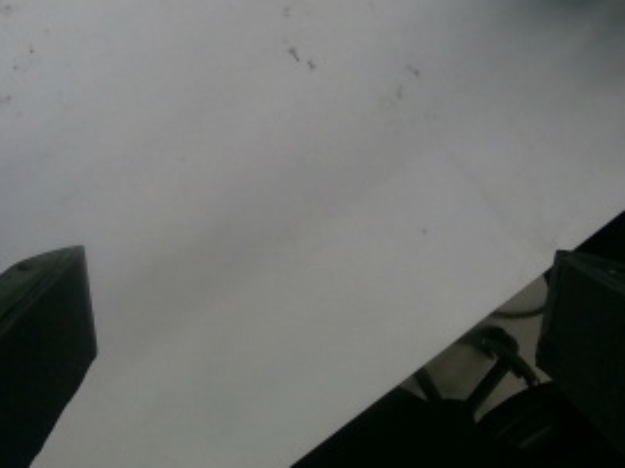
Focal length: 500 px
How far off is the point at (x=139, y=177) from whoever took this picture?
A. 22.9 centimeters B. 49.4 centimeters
A
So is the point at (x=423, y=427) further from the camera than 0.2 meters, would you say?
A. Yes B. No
A
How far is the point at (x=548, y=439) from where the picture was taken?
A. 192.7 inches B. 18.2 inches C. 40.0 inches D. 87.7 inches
B
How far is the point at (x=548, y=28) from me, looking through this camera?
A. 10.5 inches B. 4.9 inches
A
